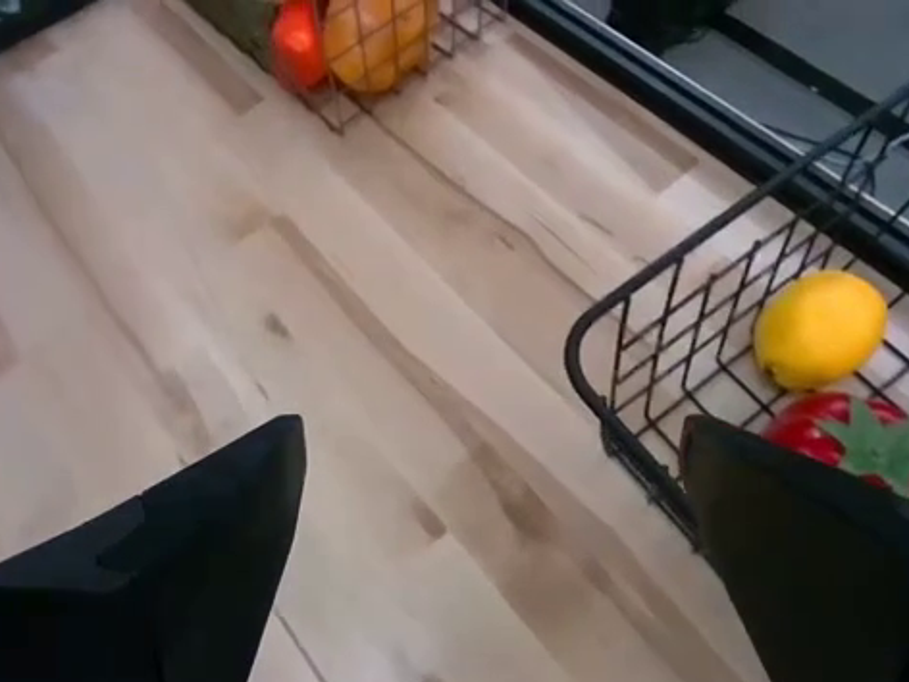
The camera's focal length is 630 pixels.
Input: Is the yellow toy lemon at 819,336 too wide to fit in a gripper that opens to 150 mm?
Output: no
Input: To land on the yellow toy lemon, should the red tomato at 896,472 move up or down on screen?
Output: up
